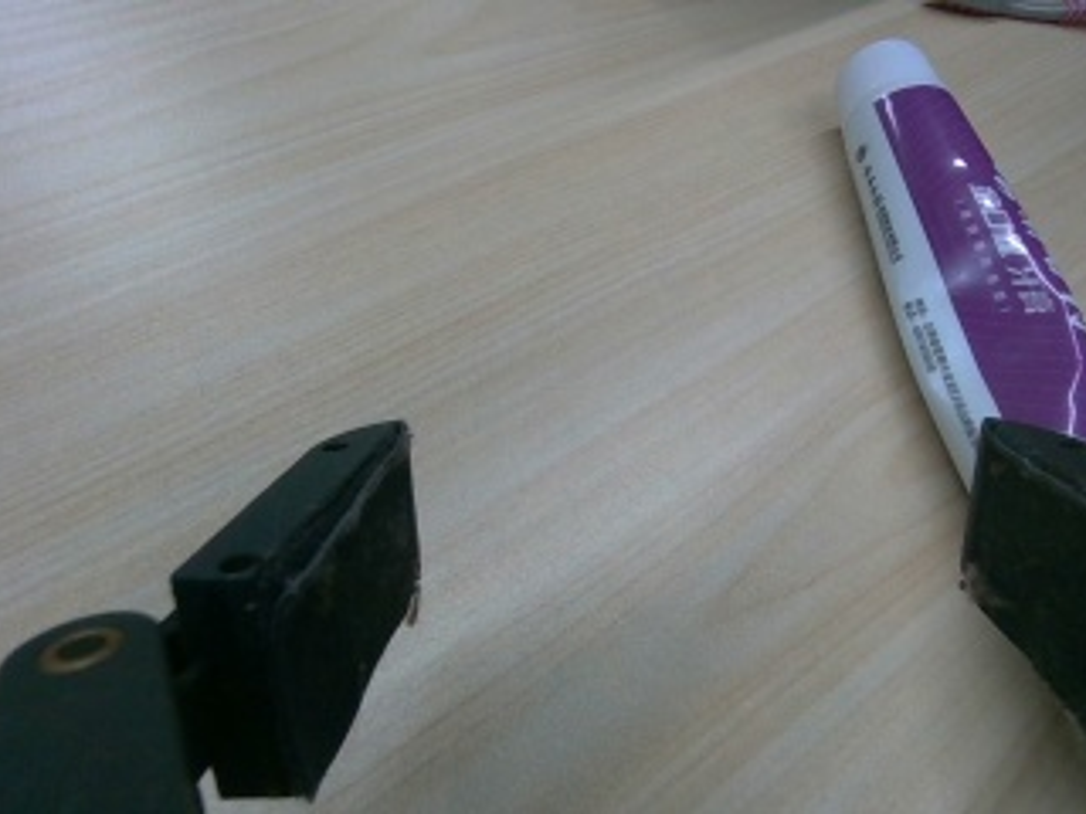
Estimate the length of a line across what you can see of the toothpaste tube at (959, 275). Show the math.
Real size ~ 3.4 cm
Edge pixels: (894, 303), (1041, 240)
Apparent size = sqrt((1041 - 894)**2 + (303 - 240)**2) = 160 px
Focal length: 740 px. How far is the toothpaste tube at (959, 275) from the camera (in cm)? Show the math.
Distance = focal length * real size / apparent size = 740 * 3.4 / 160 = 15.7 cm
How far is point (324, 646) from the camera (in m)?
0.071
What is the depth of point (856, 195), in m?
0.207
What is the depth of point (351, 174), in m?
0.182
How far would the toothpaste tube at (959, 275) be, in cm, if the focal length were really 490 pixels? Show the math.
Distance = focal length * real size / apparent size = 490 * 3.4 / 160 = 10.4 cm
